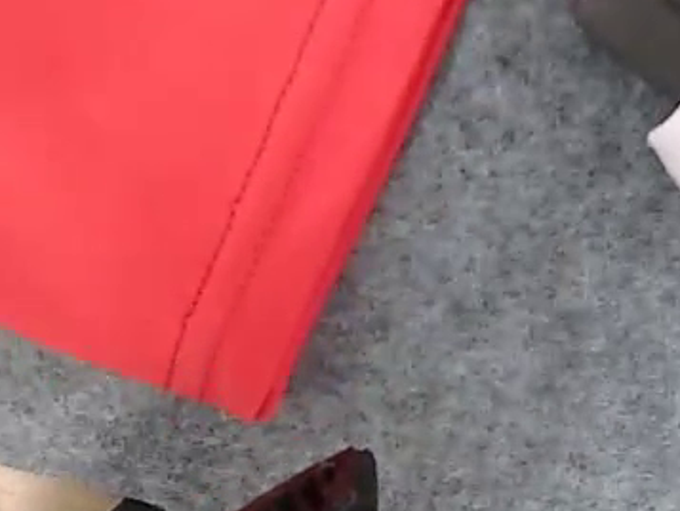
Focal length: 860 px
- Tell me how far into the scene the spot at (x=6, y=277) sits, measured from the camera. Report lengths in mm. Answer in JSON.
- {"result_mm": 167}
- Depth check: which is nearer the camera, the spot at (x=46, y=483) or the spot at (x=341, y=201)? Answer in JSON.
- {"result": "spot at (x=341, y=201)"}
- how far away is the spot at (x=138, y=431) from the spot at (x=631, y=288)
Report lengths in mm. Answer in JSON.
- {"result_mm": 102}
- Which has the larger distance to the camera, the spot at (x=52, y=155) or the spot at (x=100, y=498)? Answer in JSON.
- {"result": "spot at (x=100, y=498)"}
